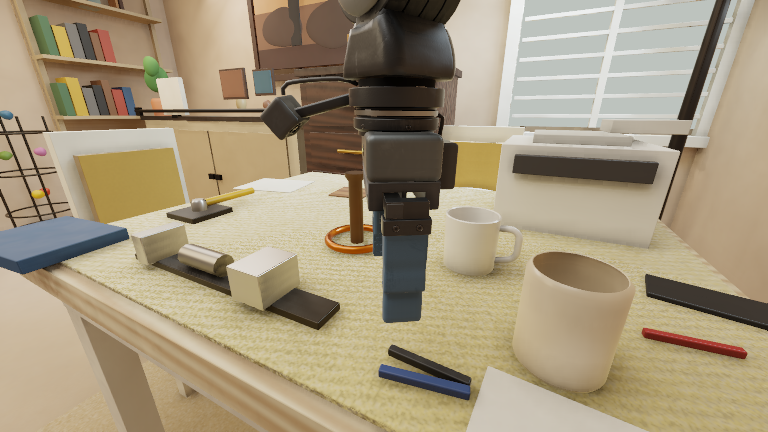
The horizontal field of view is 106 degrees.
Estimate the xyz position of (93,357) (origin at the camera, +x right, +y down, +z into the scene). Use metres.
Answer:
(-0.674, 0.328, 0.679)

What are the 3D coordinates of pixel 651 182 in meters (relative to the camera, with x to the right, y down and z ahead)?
(0.491, -0.061, 0.537)

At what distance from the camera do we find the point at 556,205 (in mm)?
635

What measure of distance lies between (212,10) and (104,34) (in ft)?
3.348

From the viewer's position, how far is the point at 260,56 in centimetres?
291.4

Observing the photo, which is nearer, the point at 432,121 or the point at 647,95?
the point at 432,121

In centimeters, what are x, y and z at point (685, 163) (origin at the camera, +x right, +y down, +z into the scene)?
(188.2, -32.8, 182.7)

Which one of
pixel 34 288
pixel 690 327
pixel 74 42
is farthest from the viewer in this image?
pixel 74 42

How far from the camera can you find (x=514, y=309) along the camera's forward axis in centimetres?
40.2

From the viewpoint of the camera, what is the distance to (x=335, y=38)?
2.495 meters

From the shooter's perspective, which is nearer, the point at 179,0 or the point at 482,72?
the point at 482,72

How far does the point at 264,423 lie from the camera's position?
311 mm

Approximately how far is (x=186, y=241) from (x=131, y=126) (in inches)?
153.19

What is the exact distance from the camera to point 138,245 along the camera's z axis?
48.8 centimetres

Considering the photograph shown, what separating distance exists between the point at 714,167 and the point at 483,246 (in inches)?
79.26

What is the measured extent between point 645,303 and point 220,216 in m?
0.880

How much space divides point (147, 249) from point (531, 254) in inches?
26.89

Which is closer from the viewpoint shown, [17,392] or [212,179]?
[17,392]

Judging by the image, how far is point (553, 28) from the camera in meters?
1.909

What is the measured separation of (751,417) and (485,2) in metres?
2.473

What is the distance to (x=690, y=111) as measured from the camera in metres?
1.468

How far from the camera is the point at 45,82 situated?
8.660ft

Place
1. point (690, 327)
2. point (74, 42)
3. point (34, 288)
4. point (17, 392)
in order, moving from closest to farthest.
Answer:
1. point (690, 327)
2. point (17, 392)
3. point (34, 288)
4. point (74, 42)
